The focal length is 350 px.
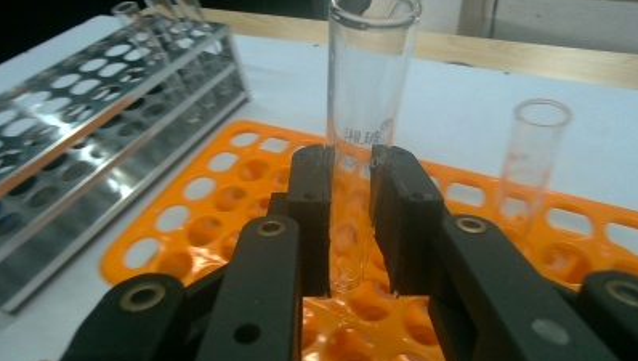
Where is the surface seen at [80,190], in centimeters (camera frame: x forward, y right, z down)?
(21.9, -14.9, 0.6)

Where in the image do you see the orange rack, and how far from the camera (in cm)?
(218, 196), 19.0 cm

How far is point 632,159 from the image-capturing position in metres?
0.23

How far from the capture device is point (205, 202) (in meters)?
0.19

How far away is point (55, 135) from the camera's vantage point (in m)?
0.21

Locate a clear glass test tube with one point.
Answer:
[371,82]

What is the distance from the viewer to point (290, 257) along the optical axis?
0.06 meters

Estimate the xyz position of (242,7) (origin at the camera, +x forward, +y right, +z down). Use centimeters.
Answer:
(125.4, -27.5, -62.7)

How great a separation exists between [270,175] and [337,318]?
8.8 cm

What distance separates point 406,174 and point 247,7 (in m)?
1.37

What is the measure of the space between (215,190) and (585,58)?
384mm

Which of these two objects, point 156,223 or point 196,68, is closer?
point 156,223

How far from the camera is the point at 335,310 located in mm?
139

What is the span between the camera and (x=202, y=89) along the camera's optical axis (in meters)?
0.28

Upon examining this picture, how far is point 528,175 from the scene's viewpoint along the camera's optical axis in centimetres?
11.8

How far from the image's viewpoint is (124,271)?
16.5cm

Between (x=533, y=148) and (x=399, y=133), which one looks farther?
(x=399, y=133)

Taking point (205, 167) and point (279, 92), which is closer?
point (205, 167)

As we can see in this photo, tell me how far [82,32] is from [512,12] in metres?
2.05
